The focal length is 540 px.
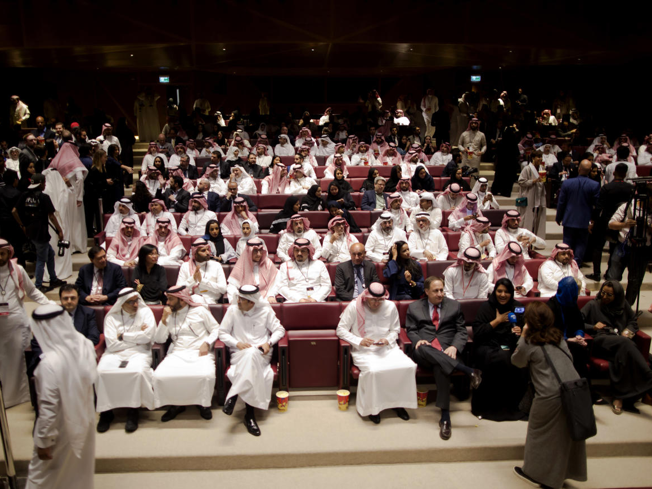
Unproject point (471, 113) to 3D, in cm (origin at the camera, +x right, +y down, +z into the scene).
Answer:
(362, -326, 1340)

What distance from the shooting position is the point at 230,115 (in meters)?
17.1

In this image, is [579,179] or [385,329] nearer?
[385,329]

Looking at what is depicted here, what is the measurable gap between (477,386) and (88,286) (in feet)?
12.3

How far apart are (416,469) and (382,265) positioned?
7.93 ft

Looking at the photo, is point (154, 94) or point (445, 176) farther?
point (154, 94)

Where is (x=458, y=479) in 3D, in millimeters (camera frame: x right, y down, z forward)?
(964, 1703, 3918)

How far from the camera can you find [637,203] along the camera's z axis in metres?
5.94

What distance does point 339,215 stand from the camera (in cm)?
729

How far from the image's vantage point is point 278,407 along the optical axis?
4.64 meters

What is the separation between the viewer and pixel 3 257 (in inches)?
182

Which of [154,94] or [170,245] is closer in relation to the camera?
[170,245]

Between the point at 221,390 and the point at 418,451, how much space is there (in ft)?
5.61

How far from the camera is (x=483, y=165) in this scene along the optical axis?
12.0m

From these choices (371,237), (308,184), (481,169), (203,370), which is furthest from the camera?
(481,169)

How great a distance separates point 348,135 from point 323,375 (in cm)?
894

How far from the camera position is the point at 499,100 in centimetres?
1348

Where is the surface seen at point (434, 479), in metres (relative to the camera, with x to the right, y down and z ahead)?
(0.79, 1.70, 3.90)

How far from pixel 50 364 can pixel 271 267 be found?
2.93 m

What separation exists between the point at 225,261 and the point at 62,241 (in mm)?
1873

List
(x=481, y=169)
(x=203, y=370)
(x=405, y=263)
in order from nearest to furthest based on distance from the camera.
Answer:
(x=203, y=370) → (x=405, y=263) → (x=481, y=169)

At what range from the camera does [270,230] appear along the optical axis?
735cm

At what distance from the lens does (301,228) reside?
6.56 metres
